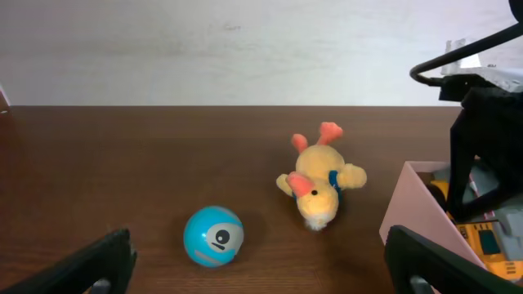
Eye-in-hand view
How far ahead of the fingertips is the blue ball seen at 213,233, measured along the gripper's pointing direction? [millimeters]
approximately 111 millimeters

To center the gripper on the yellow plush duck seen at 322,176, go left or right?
right

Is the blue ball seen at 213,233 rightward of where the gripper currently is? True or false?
false

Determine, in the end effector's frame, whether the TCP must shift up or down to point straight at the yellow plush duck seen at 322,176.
down

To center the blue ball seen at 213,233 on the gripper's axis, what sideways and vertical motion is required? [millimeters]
44 millimeters left; 103 millimeters down

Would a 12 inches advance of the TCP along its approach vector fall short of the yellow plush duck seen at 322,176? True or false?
false

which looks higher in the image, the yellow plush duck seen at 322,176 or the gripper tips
the yellow plush duck seen at 322,176

